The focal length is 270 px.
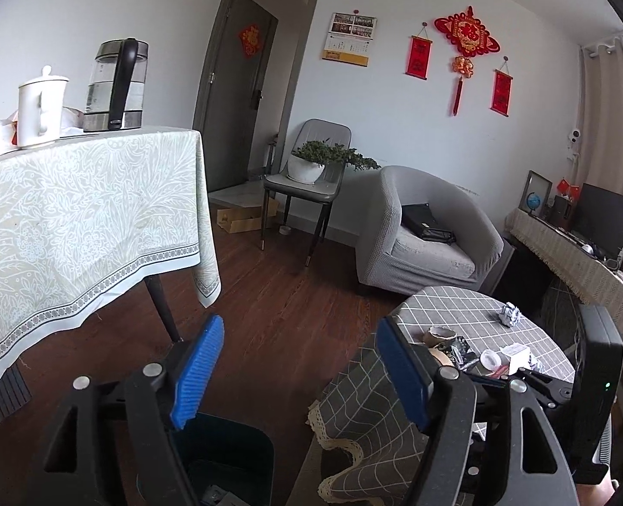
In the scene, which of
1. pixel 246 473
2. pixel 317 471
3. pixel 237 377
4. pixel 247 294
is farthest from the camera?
pixel 247 294

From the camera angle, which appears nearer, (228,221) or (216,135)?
(228,221)

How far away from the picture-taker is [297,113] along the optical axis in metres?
1.678

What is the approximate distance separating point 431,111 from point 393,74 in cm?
35.1

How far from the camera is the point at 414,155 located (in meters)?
1.575

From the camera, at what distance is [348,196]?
176.3 centimetres

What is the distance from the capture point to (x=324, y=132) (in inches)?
63.86

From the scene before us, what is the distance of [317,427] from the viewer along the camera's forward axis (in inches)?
15.31

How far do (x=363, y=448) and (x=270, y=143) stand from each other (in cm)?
294.7

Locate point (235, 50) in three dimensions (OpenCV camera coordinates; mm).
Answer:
(-676, -1873, 1846)

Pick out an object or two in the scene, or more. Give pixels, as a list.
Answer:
- white lidded mug [41, 109]
- glass electric kettle [118, 87]

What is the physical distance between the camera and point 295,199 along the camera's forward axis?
6.281 feet

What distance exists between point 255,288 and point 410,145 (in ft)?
4.311

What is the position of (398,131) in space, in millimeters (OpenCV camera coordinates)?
(583, -792, 1544)

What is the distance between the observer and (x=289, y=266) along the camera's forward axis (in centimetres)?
151.2

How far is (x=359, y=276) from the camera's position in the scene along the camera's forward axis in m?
1.328

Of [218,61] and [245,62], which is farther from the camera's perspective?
[245,62]

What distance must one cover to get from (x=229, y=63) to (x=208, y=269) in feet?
7.331
